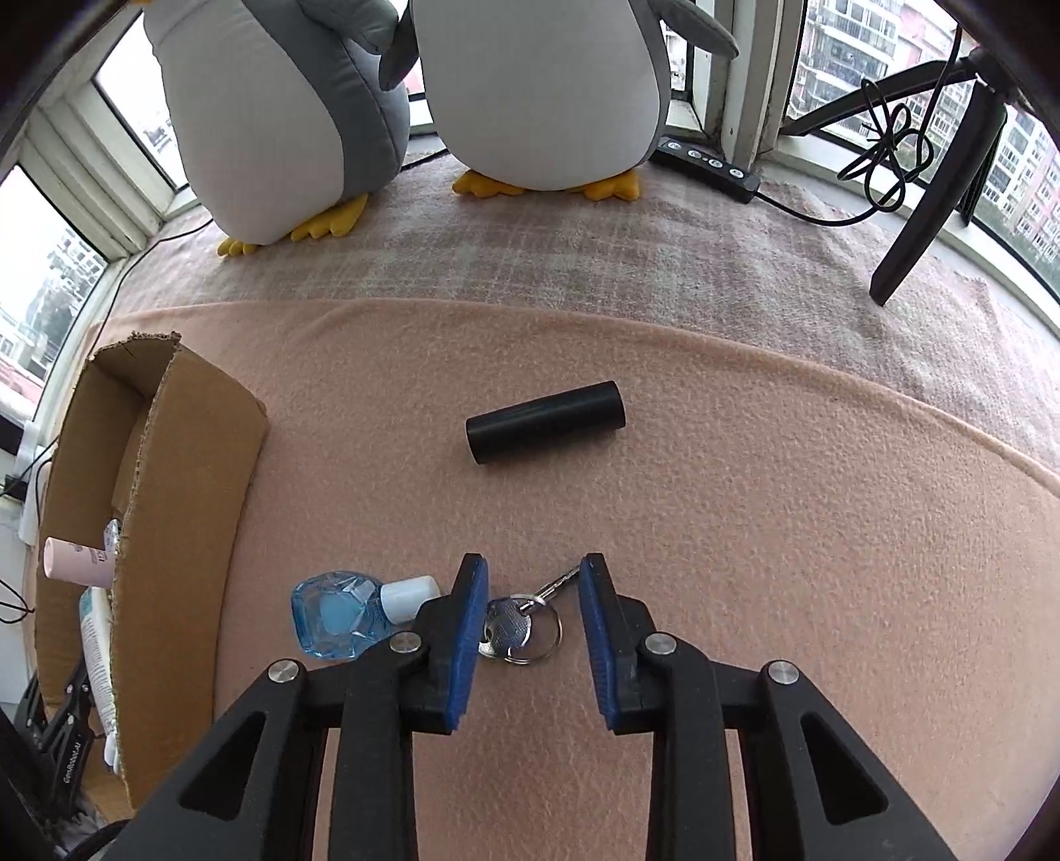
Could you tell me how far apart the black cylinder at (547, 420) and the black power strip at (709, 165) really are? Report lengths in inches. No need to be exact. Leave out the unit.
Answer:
8
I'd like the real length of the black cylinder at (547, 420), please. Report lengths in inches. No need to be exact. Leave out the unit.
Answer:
2
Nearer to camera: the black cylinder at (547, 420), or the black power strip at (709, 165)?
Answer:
black cylinder
